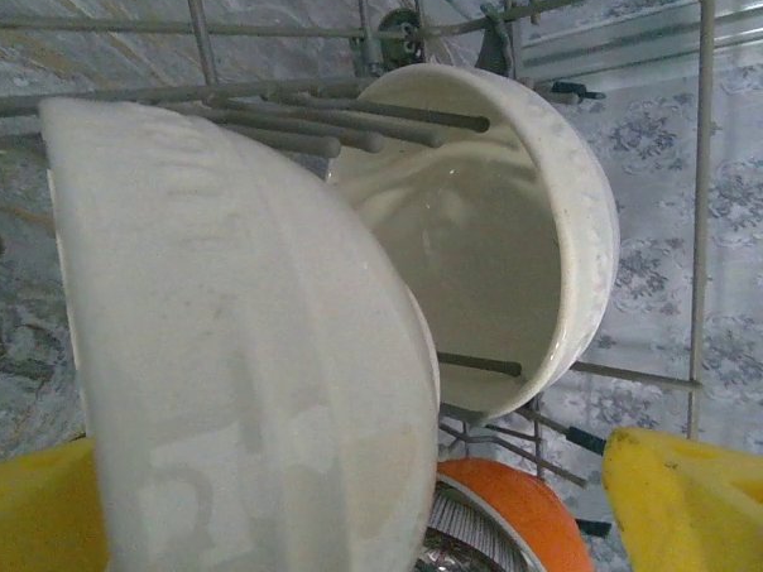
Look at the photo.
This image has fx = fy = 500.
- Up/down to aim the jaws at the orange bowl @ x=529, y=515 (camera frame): Down.
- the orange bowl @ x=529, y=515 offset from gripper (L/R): 7.2 centimeters right.
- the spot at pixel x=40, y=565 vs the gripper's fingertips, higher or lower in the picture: Lower.
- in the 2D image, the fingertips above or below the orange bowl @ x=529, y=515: Above.
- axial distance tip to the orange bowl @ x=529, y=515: 7.5 centimeters.
